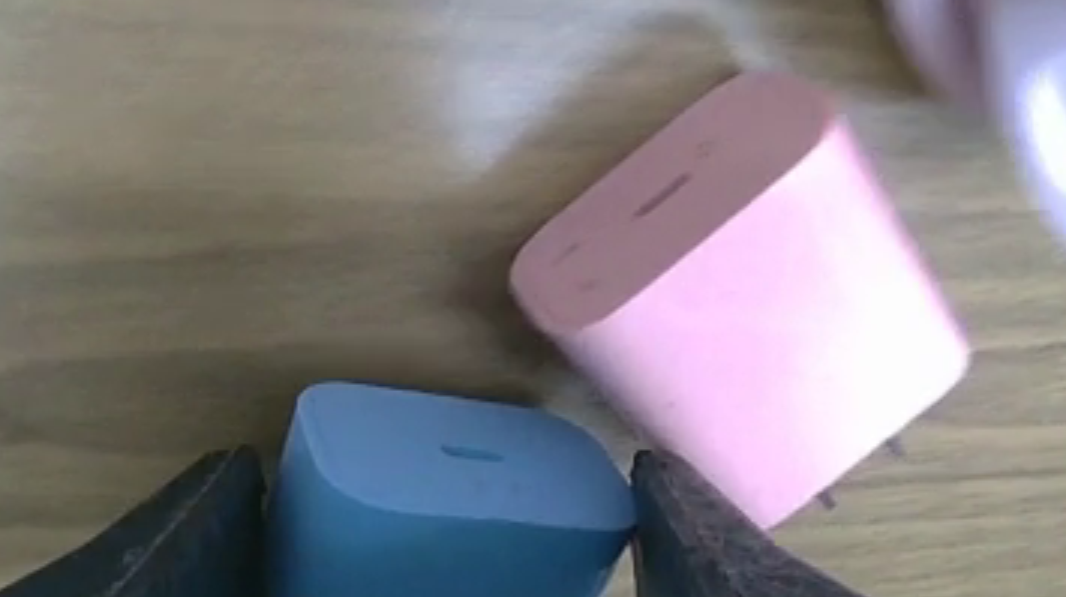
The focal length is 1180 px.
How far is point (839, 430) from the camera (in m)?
0.147
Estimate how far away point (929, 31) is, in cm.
14.8
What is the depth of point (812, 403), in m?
0.145
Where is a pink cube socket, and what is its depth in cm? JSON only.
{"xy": [743, 292], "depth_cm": 13.6}
